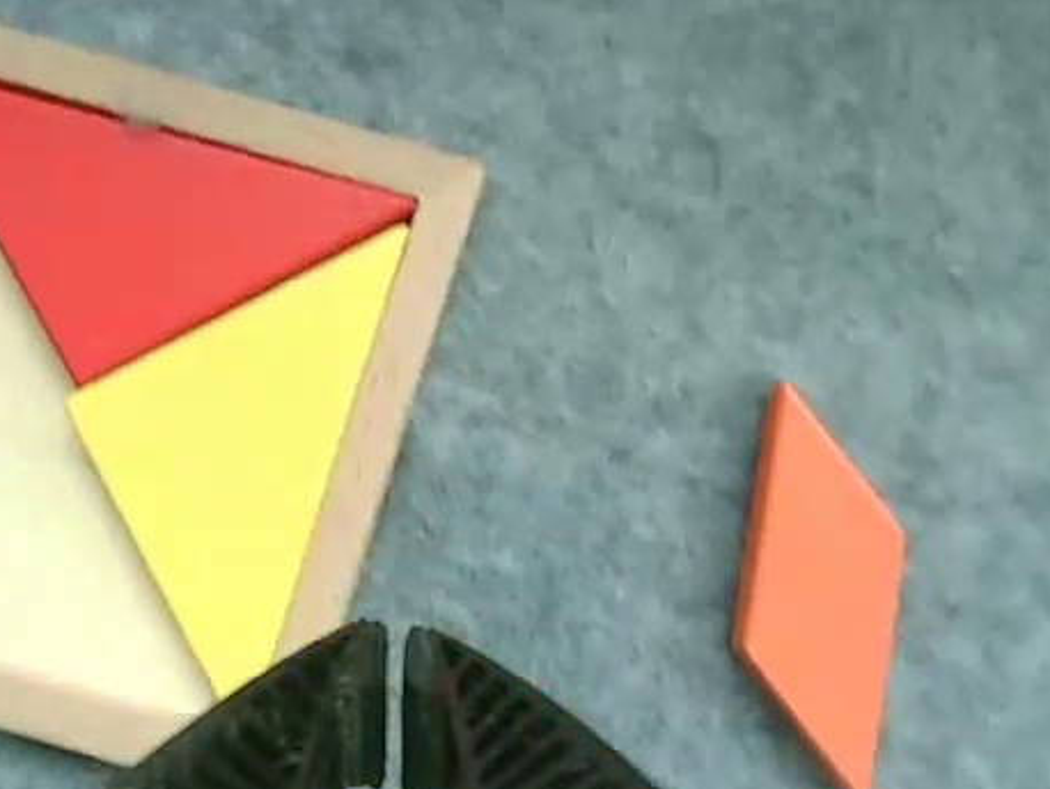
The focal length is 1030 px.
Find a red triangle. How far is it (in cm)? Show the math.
Position in the image: (138, 232)
Opposite edges: (92, 380), (161, 132)
Span in the image = √((161 − 92)² + (380 − 132)²) = 257 px
Real span ≈ 4.6 cm
Depth = focal length × real span / span in the image = 1030 × 4.6 / 257 = 18.4 cm
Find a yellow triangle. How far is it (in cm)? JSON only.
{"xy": [214, 432], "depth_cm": 18.0}
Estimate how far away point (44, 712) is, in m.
0.179
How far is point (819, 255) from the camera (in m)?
0.192
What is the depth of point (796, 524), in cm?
17.9
